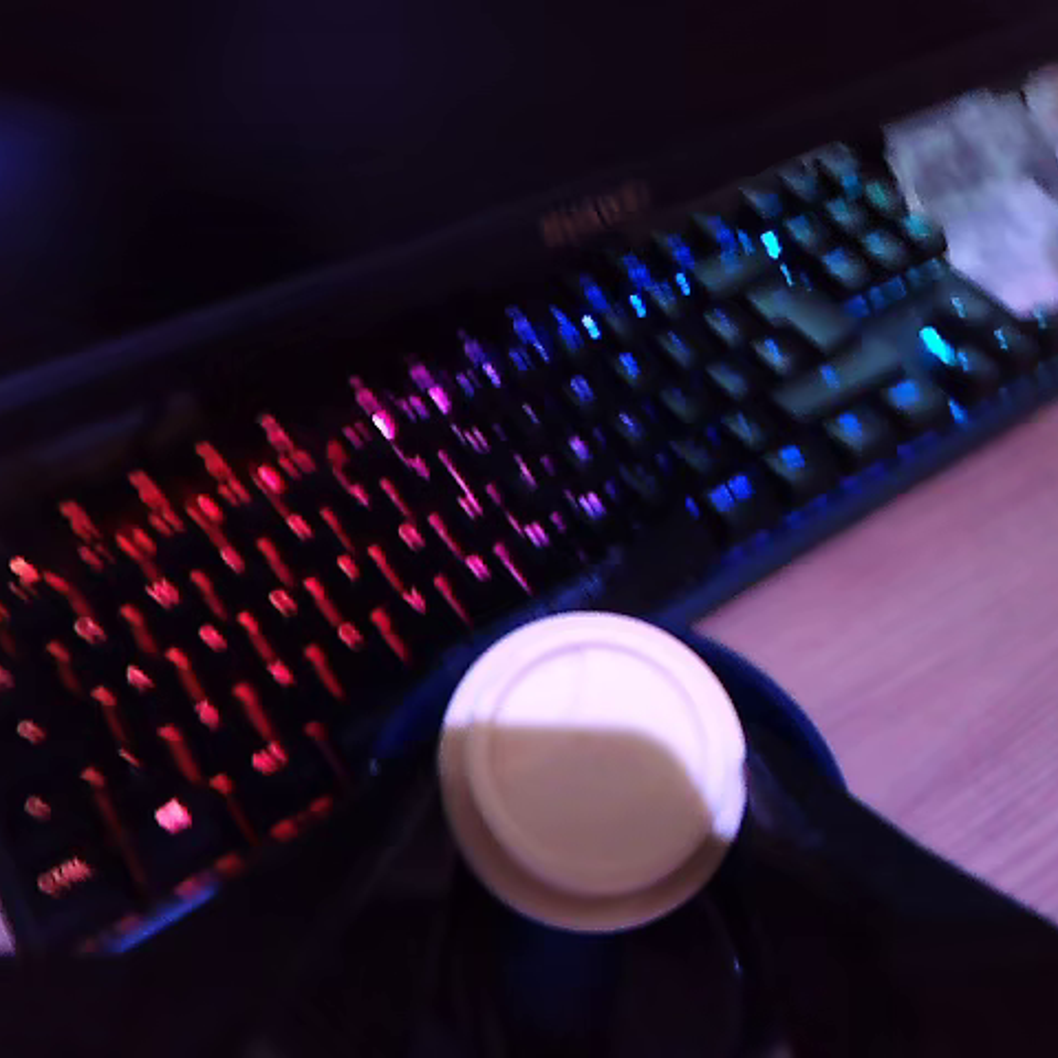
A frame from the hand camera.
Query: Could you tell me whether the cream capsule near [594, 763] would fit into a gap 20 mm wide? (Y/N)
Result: N
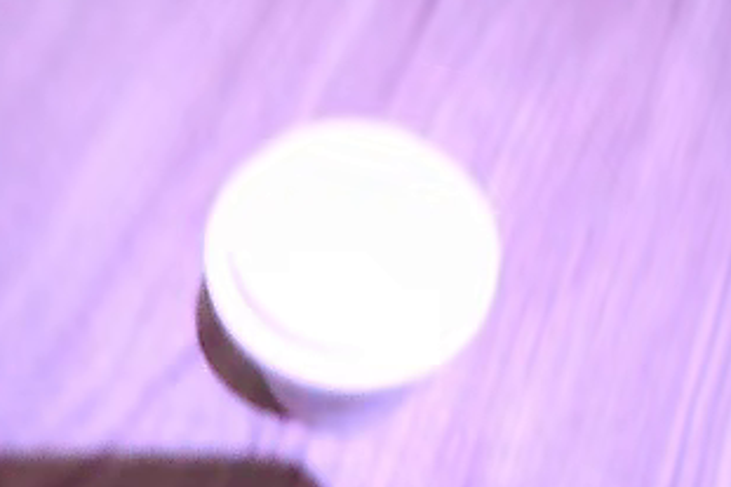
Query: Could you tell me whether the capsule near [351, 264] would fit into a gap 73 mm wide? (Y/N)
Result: Y
